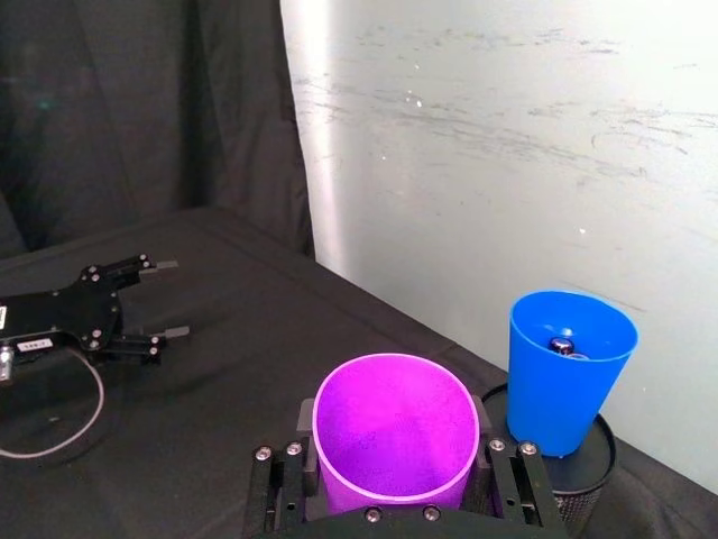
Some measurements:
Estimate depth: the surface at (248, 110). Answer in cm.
From where the picture was taken, the surface at (248, 110) is about 87.7 cm away.
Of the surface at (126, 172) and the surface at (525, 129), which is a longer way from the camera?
Between the surface at (126, 172) and the surface at (525, 129), the one lying at greater depth is the surface at (126, 172).
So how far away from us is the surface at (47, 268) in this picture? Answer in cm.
The surface at (47, 268) has a depth from the camera of 66.5 cm.
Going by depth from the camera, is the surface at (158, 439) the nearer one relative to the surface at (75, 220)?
Yes
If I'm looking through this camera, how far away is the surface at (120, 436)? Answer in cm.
Seen from the camera, the surface at (120, 436) lies at a depth of 39.0 cm.
